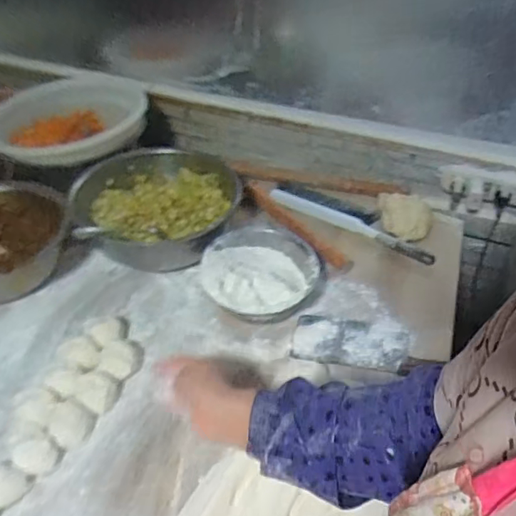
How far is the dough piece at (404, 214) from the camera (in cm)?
98.7
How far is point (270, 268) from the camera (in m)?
0.764
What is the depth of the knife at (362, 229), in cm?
95.3
